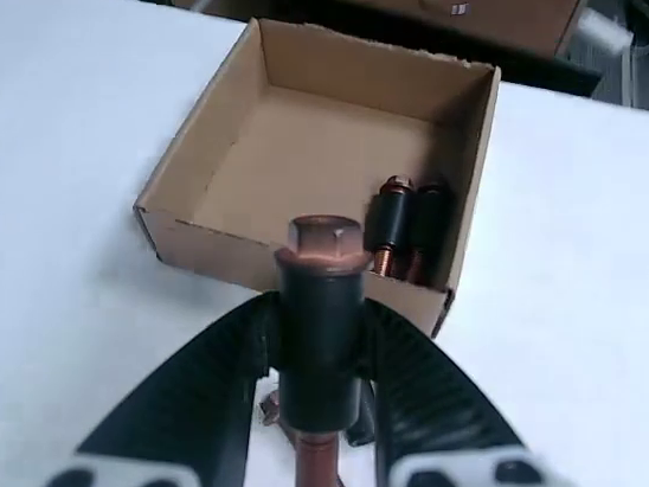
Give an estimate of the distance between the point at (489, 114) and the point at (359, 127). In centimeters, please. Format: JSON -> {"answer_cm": 9.0}
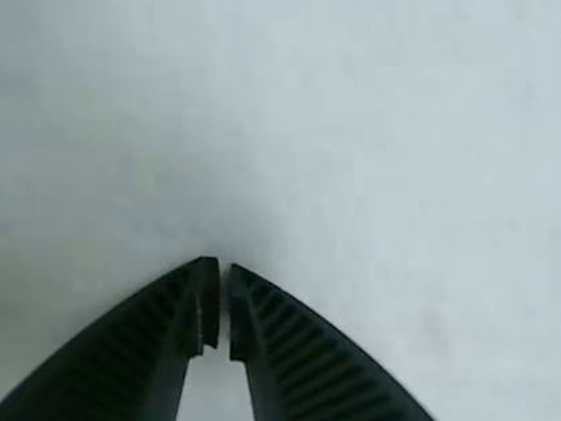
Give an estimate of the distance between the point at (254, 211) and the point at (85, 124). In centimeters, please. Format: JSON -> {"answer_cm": 4.3}
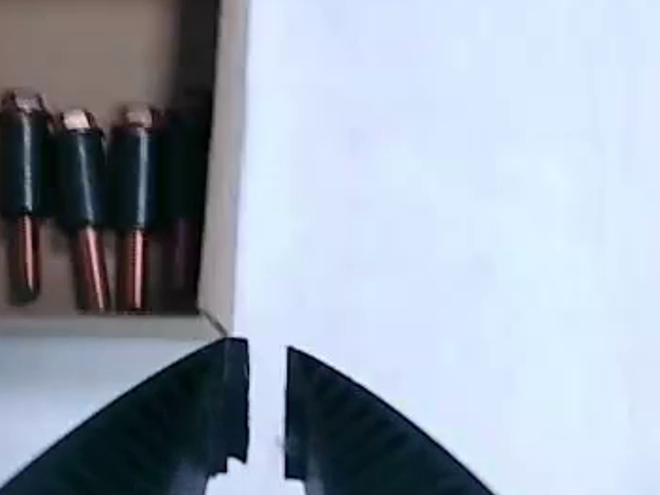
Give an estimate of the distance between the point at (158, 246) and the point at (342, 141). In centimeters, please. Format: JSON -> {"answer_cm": 7.8}
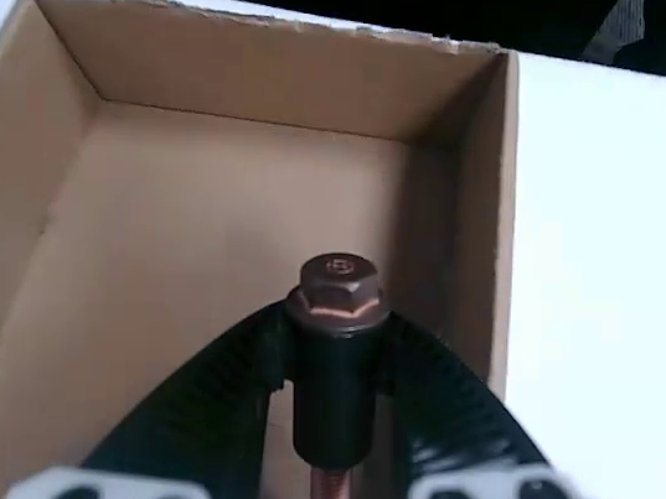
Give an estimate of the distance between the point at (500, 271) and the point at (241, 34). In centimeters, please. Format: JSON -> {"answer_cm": 10.9}
